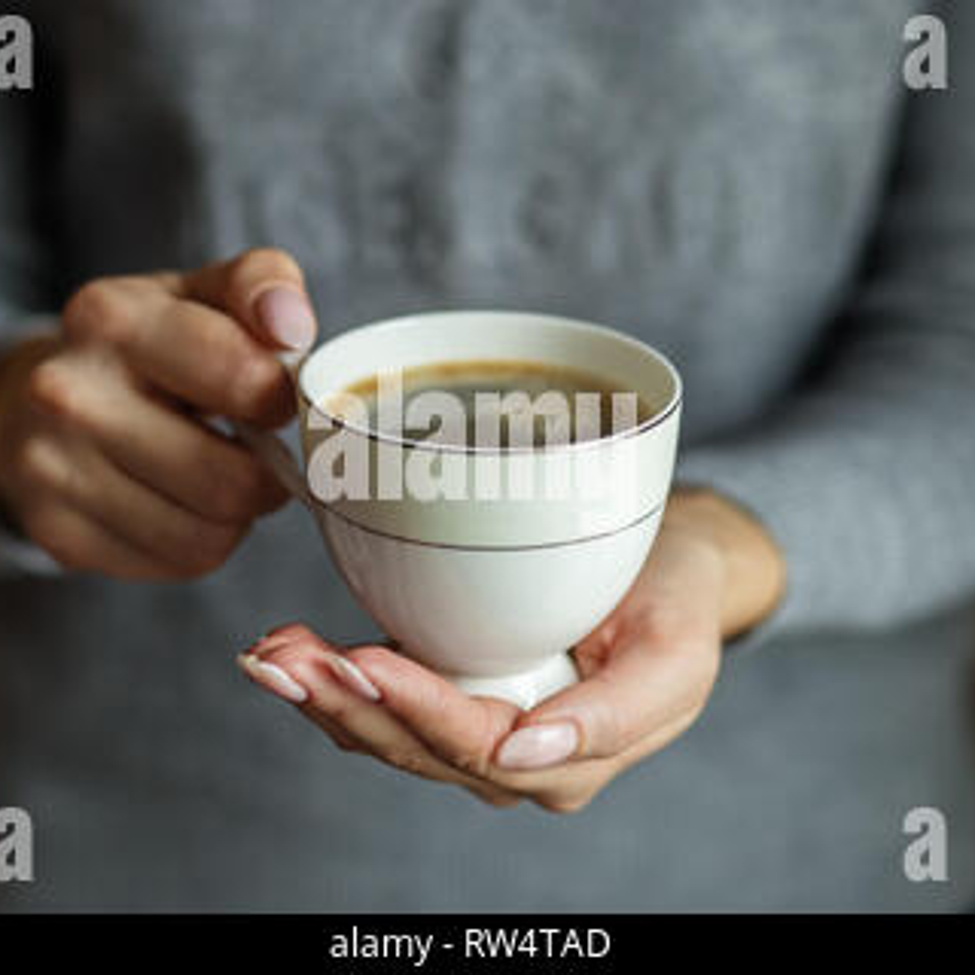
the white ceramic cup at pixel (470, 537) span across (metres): 0.088
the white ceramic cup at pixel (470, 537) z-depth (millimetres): 456
